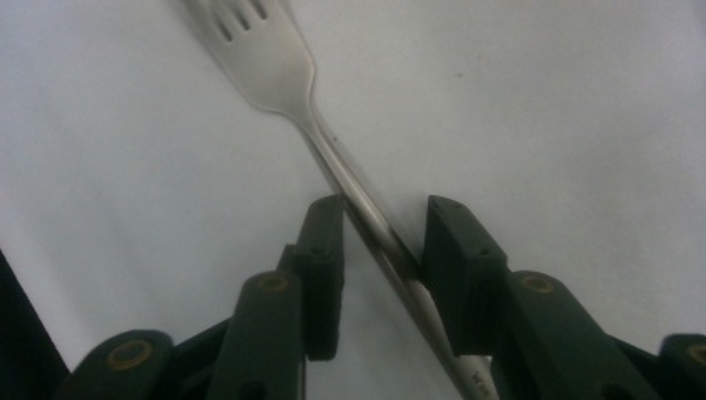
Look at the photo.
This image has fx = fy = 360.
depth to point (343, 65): 108 millimetres
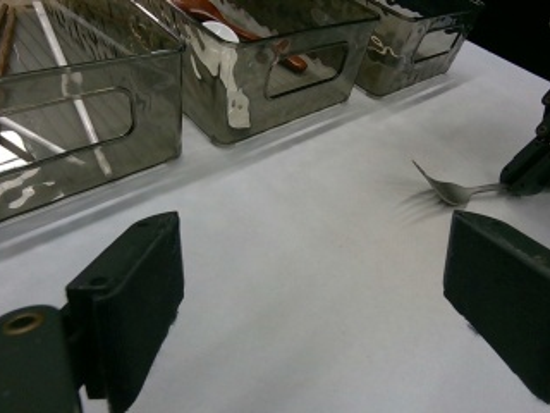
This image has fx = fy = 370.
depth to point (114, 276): 68 millimetres
